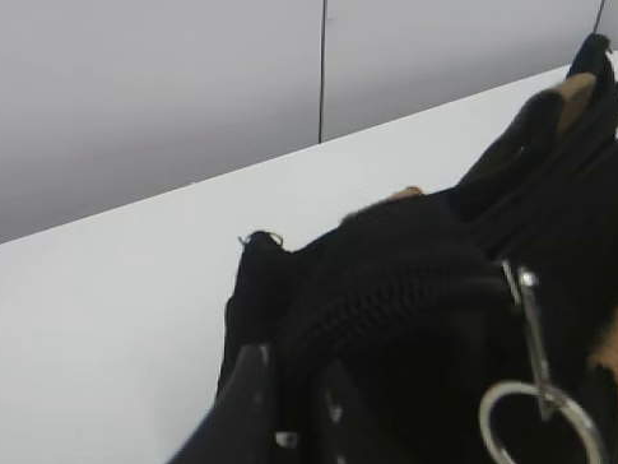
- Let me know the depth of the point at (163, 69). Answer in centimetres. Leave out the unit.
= 60.4
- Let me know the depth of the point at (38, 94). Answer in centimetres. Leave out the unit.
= 55.2
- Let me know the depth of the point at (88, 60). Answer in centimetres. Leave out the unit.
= 56.0
